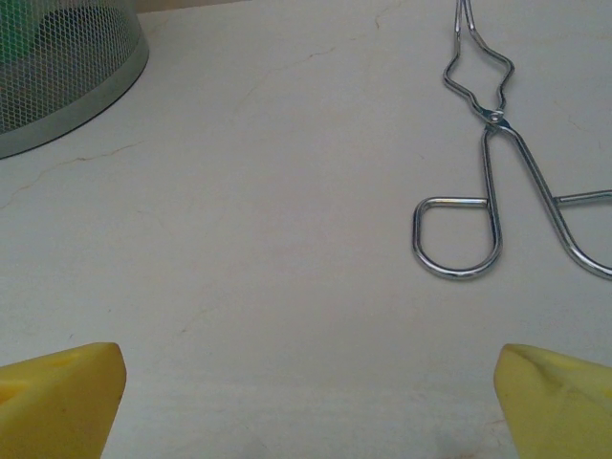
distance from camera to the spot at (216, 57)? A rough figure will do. roughly 0.32 m
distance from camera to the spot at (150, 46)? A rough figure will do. roughly 0.35 m
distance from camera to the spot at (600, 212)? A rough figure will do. roughly 0.18 m
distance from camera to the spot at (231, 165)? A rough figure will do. roughly 0.23 m
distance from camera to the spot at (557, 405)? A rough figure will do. roughly 0.07 m
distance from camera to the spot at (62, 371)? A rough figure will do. roughly 0.07 m
